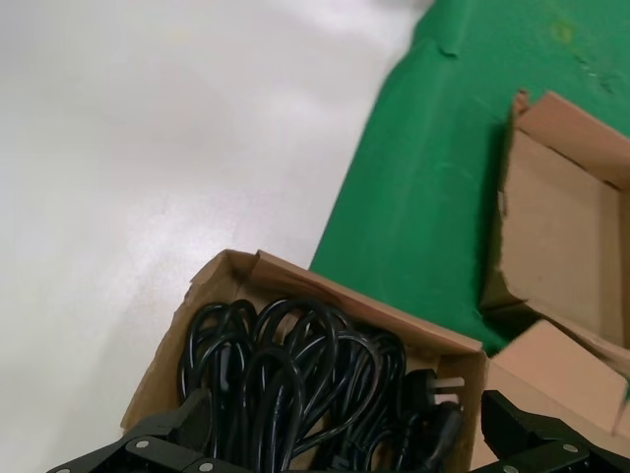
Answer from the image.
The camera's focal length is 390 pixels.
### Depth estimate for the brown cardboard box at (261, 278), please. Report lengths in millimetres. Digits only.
275

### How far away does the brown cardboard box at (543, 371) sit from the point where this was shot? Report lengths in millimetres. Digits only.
301

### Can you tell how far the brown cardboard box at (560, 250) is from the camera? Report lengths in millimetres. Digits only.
412

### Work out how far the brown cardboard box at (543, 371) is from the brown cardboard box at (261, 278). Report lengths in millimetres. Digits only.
233

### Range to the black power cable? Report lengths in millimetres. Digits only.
232

